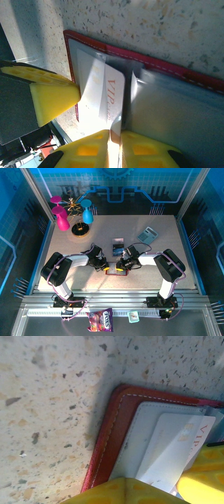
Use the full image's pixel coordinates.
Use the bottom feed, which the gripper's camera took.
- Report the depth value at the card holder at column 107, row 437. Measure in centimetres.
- Looks like 7.0 centimetres.
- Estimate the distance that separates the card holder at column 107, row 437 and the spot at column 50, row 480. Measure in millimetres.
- roughly 28 millimetres
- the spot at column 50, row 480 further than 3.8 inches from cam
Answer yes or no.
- No.
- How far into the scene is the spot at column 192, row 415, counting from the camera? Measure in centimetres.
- 9.2 centimetres.
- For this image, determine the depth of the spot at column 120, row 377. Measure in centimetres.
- Roughly 6.4 centimetres.
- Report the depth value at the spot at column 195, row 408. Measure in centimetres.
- It's 9.2 centimetres away.
